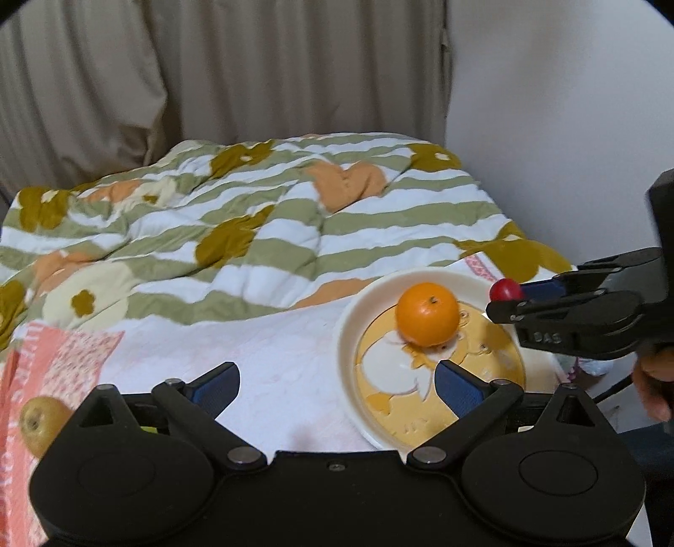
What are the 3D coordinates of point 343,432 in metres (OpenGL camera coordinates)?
(0.005, -0.112, -0.238)

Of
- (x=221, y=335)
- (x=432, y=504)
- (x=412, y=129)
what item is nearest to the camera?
(x=432, y=504)

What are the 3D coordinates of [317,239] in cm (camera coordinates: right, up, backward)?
(-4.4, 12.0, -68.3)

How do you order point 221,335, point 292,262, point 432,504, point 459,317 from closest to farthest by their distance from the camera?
point 432,504 → point 459,317 → point 221,335 → point 292,262

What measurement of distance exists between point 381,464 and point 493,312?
0.695ft

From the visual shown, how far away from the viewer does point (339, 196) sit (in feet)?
2.515

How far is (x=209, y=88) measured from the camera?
3.135 ft

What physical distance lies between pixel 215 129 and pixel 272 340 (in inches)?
46.05

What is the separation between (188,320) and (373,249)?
40.1cm

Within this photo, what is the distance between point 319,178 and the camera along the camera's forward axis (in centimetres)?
77.3

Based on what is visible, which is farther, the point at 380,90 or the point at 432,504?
the point at 380,90

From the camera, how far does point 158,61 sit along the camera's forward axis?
775 mm

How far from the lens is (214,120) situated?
3.522 ft

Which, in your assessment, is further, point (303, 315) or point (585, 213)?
point (585, 213)

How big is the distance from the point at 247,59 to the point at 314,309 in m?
1.122

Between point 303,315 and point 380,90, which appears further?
point 380,90

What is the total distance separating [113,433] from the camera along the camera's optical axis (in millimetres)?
58

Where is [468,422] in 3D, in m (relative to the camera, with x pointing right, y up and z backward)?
(0.035, -0.035, -0.074)

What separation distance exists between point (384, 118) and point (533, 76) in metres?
0.756

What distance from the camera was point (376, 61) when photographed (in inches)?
40.61

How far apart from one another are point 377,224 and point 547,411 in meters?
0.690

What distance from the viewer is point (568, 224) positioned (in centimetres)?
67.0

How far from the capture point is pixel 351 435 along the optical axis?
237mm
